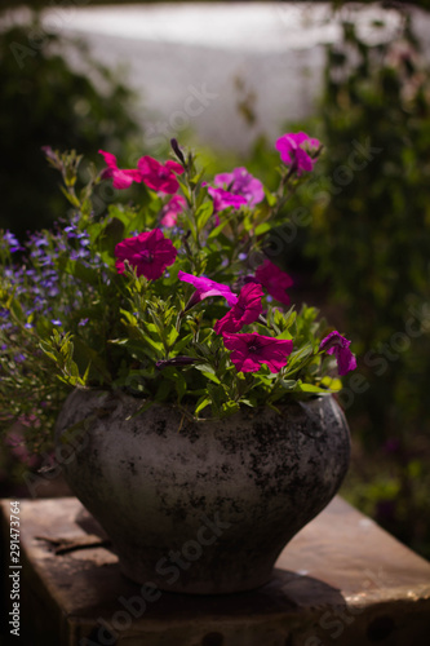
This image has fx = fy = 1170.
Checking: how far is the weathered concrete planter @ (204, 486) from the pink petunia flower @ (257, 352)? Between the weathered concrete planter @ (204, 486) and the pink petunia flower @ (257, 352), the distance is 159 mm.
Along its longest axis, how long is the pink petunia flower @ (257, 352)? Along its longest axis, the pink petunia flower @ (257, 352) measures 62 mm.
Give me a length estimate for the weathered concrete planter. In real life, the weathered concrete planter is about 283 mm long.
